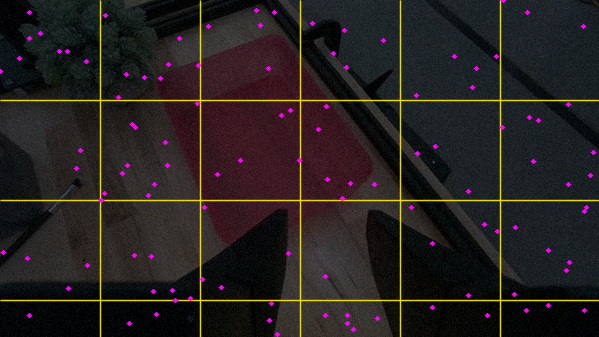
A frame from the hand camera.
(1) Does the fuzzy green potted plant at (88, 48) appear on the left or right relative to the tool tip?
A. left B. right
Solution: A
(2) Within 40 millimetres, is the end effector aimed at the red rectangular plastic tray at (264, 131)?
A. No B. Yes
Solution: A
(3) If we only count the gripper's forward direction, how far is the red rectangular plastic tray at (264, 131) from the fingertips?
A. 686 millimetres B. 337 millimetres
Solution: B
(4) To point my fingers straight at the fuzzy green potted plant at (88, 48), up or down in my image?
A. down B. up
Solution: B
